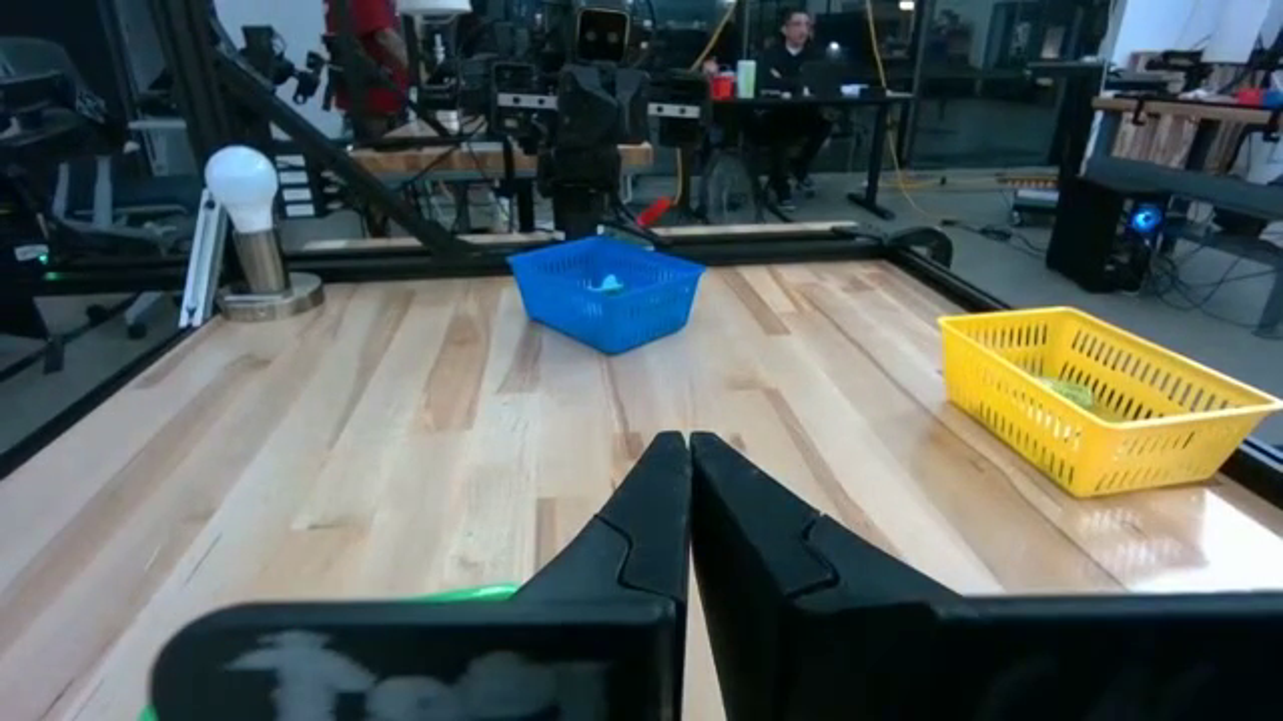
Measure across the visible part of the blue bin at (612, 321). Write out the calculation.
Actual size ≈ 16.3 cm
Opposite edges: (512, 267), (687, 319)
Size in pixels = √((687 − 512)² + (319 − 267)²) = 183 px
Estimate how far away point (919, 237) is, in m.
0.754
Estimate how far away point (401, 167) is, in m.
1.671
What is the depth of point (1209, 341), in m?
2.541
